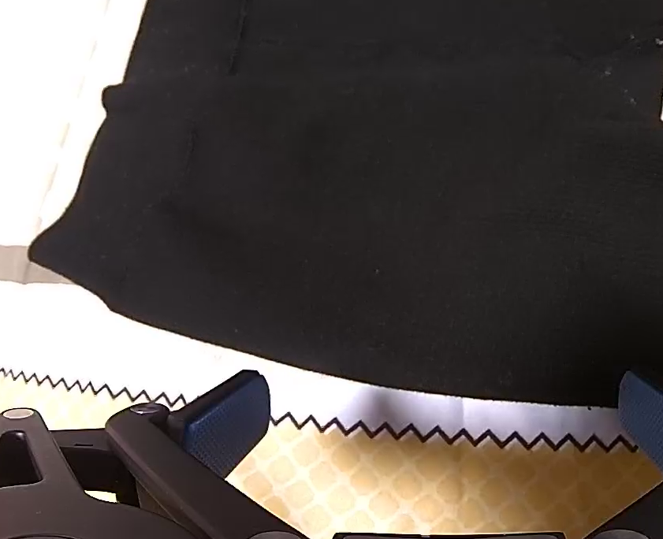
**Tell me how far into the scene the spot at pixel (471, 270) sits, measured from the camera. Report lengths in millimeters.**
Somewhere near 216 millimeters.

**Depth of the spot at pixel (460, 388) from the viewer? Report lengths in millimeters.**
Its depth is about 210 millimeters.

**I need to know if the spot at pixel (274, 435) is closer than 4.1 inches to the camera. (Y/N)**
N.

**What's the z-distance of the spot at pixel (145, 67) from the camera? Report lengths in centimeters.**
About 31.8 centimeters.

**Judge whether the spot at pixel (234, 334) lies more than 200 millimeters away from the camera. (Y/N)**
Y.

